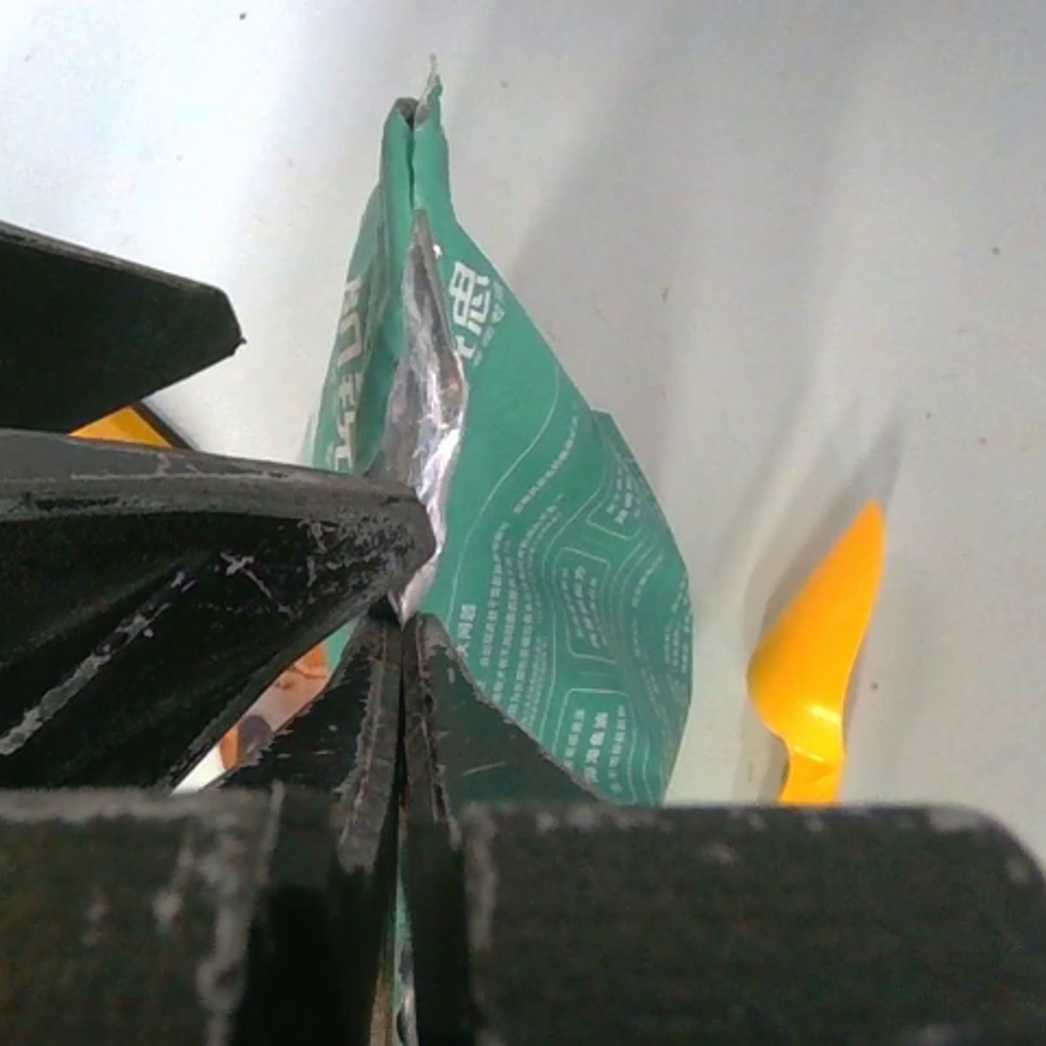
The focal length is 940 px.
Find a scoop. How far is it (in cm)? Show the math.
Position in the image: (805, 652)
Edges: (760, 639), (854, 657)
Size in pixels = √((854 - 760)² + (657 - 639)²) = 96 px
Physical size ≈ 4.1 cm
Depth = focal length × physical size / size in pixels = 940 × 4.1 / 96 = 40.1 cm
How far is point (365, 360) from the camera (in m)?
0.149
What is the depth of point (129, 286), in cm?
17.6
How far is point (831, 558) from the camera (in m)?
0.427
